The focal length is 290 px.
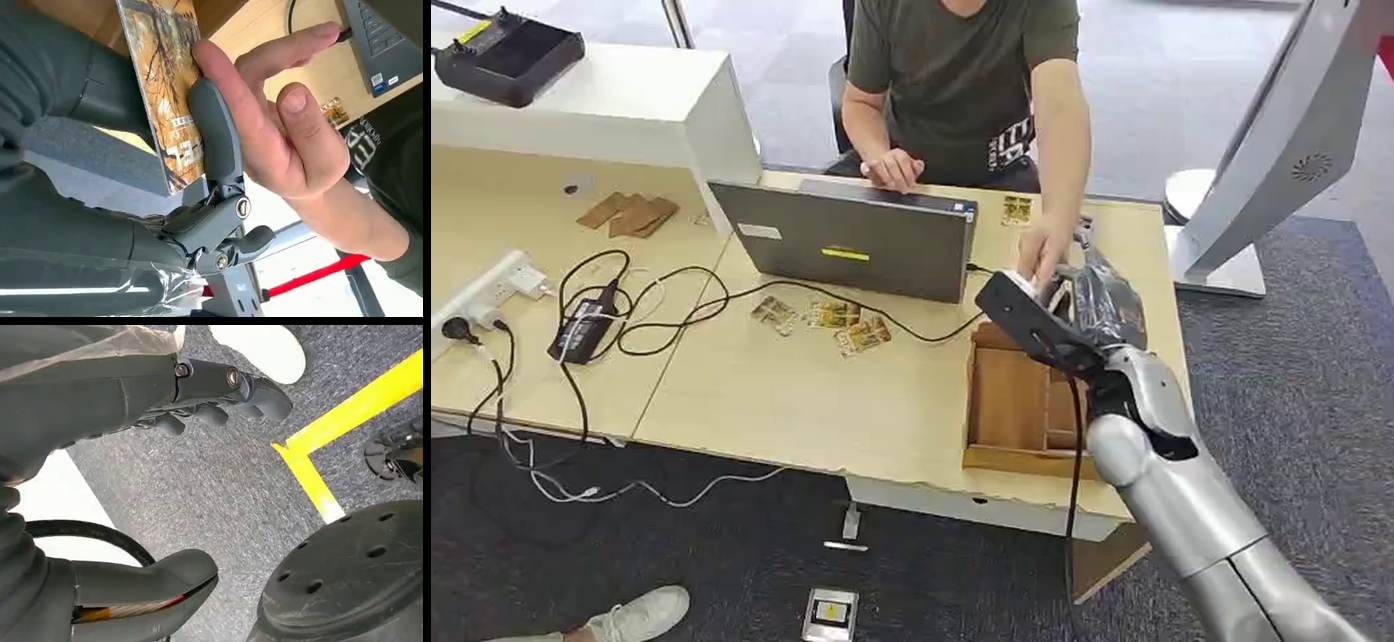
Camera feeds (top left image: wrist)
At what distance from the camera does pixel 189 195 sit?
1426 mm

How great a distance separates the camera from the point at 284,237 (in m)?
3.164

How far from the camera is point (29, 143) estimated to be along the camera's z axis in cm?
142.1

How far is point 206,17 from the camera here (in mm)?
190

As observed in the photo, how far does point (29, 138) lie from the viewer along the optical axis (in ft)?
4.561
